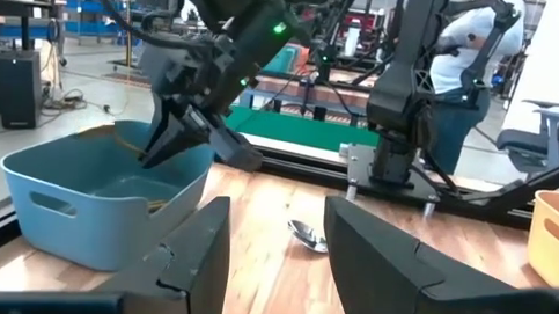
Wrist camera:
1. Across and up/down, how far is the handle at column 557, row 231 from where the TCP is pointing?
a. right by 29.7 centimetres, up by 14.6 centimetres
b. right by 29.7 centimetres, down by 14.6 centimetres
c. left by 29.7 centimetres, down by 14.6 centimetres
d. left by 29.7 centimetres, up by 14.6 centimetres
b
